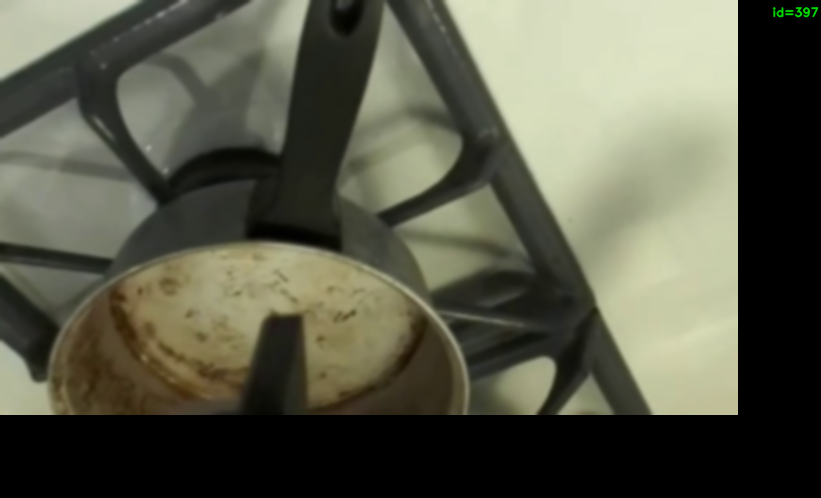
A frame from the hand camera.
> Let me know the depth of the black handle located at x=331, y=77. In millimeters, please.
264 millimeters
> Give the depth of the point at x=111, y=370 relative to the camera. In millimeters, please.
377 millimeters
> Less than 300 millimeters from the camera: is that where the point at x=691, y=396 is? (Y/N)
N
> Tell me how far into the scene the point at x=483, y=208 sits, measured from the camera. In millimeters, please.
401 millimeters
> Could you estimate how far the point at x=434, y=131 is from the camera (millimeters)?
380 millimeters
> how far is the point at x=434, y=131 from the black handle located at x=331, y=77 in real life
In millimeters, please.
123 millimeters
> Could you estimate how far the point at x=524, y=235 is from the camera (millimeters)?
402 millimeters
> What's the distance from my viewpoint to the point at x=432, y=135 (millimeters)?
381 millimeters
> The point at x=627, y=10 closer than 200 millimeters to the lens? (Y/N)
N
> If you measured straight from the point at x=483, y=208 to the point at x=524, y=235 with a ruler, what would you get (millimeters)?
23 millimeters
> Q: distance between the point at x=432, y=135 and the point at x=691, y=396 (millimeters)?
226 millimeters
